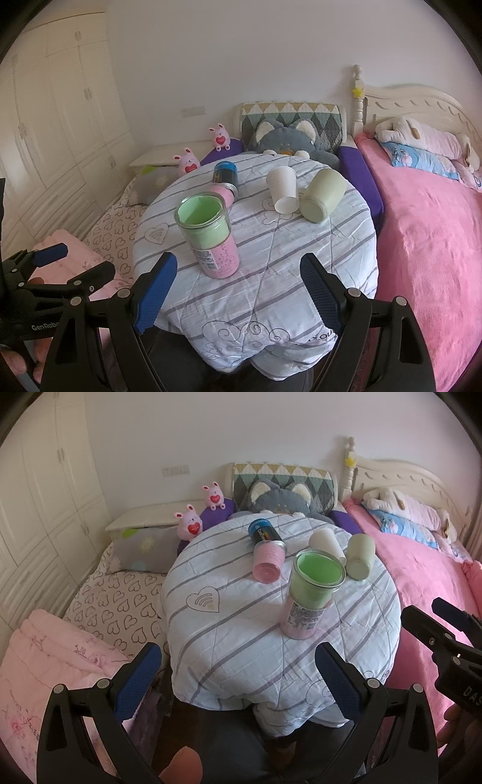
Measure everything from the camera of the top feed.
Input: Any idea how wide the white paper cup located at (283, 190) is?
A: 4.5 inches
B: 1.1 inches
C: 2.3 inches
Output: C
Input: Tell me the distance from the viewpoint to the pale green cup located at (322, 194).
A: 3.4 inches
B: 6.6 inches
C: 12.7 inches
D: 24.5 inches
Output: C
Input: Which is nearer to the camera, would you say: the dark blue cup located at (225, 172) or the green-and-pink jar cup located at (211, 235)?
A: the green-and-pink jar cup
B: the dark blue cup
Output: A
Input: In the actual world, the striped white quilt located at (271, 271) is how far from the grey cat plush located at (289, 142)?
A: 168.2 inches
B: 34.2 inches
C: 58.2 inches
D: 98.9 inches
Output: B
